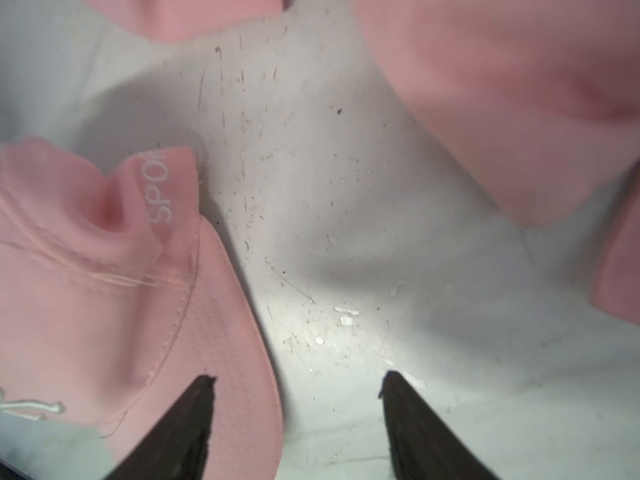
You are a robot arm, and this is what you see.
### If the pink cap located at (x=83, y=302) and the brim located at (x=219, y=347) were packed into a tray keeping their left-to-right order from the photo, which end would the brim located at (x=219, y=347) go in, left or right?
right

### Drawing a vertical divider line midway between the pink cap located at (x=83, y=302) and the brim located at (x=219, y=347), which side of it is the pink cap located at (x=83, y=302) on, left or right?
left

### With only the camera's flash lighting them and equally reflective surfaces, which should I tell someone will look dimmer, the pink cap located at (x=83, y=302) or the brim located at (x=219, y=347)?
the brim

